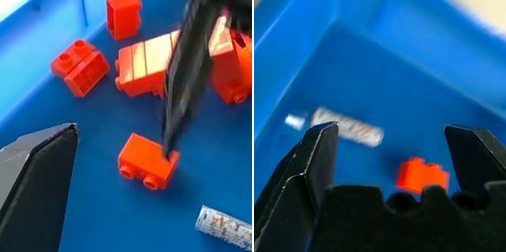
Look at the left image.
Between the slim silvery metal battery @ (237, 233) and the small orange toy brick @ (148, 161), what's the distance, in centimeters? I'd say 5.8cm.
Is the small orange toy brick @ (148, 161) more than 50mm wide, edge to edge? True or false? False
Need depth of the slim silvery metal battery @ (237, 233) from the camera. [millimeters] It's roughly 198mm from the lens.
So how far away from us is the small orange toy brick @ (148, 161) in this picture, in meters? The depth is 0.211m.
